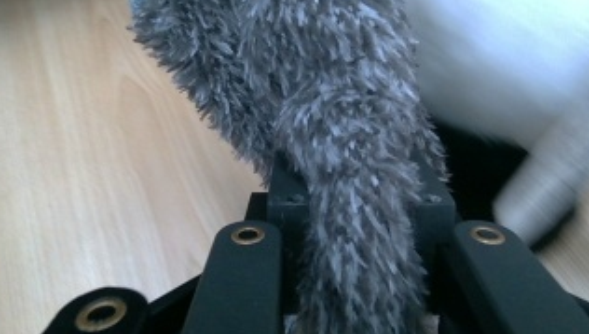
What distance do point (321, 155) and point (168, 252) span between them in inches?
5.85

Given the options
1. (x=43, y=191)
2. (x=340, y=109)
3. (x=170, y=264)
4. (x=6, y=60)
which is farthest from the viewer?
(x=6, y=60)

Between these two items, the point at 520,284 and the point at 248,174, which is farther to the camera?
the point at 248,174

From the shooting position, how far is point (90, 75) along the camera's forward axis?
0.858ft

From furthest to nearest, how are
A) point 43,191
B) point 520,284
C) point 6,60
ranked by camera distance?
point 6,60 > point 43,191 > point 520,284

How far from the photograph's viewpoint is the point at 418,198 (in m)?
0.078

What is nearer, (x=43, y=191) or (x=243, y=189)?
(x=243, y=189)

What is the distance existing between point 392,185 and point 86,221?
197 millimetres

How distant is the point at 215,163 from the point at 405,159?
0.494 ft

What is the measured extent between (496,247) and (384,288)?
0.021 m

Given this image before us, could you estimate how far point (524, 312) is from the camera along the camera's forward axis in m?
0.055

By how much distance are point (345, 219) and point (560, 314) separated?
0.035 meters

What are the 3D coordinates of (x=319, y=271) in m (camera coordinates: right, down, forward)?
(0.005, 0.019, 0.075)

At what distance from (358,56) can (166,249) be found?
15.8cm

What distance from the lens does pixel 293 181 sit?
0.282 ft

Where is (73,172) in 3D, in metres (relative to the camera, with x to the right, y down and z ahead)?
(-0.126, 0.003, 0.236)

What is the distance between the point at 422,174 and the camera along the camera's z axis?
85mm

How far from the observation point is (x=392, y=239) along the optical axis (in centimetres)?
7.4

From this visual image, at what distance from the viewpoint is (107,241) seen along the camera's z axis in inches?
8.44

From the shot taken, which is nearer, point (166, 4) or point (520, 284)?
point (520, 284)

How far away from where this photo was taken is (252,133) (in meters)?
0.102

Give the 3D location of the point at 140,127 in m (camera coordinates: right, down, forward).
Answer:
(-0.089, -0.023, 0.237)

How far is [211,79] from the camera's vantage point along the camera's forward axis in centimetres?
9.9
